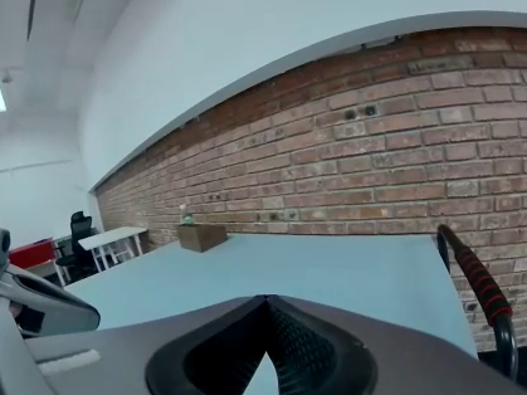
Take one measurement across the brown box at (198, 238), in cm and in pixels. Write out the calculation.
Actual size ≈ 23.1 cm
Edges: (179, 238), (227, 238)
Apparent size = 227 − 179 = 48 px
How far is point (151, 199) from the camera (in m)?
1.503
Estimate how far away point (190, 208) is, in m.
1.196
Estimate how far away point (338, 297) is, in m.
0.369
